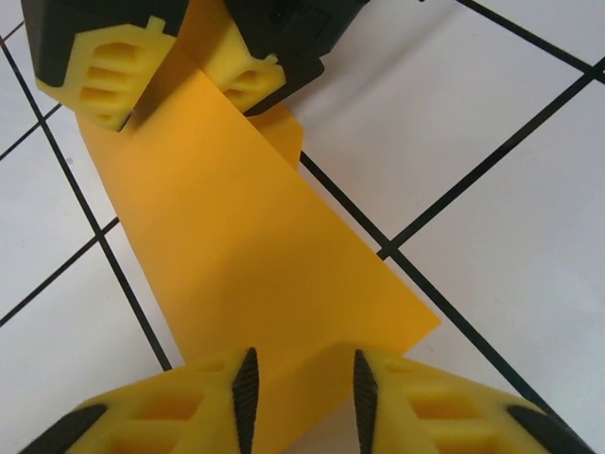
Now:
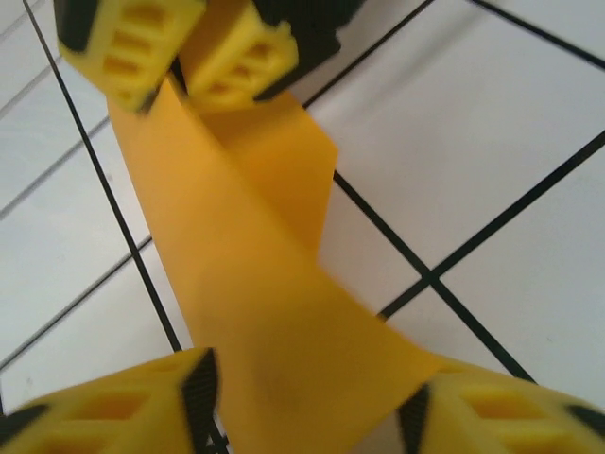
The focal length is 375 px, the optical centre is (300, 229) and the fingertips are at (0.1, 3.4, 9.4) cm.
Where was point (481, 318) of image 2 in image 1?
[436, 284]
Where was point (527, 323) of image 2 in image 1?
[478, 286]
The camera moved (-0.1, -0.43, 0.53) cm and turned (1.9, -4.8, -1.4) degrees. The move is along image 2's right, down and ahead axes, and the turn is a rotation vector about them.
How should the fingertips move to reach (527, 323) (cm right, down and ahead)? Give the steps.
Same point in image 1: (478, 286)
Lens distortion: small
Corrected for the turn = (478, 286) rotated by (-1.9, 4.8, 1.4) degrees = (518, 307)
Disparity in y = 307 - 323 = -16 px
Pixels from centre = 307 - 229 = 78 px
Depth = (focal length * move down - pixels from centre * move ahead) / disparity = (375 * (-0.43) - 78 * 0.53) / (-16) = (-161.25 - 41.34) / (-16) = -202.59 / (-16) = 12.7 cm
Right of the camera = (x - centre x) * depth / focal length = (527 - 300) * 12.7 / 375 = 7.7 cm
Down from the camera = (y - centre y) * depth / focal length = (323 - 229) * 12.7 / 375 = 3.2 cm
Offset = (right, down, depth) - fingertips = (7.7, 3.2, 12.7) - (0.1, 3.4, 9.4) = (7.6, -0.2, 3.3) cm
Between the fingers? no
